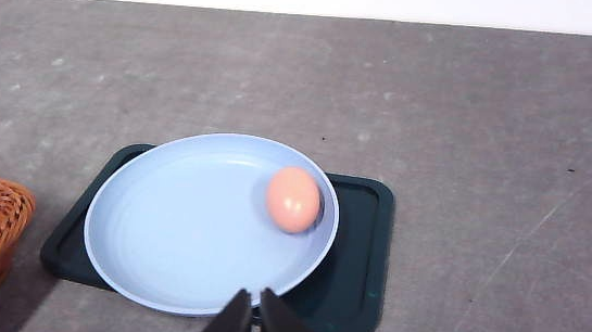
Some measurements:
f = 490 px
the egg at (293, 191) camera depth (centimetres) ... 38
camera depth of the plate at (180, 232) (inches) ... 16
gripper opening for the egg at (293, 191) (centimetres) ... 4
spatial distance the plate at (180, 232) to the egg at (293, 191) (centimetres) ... 10
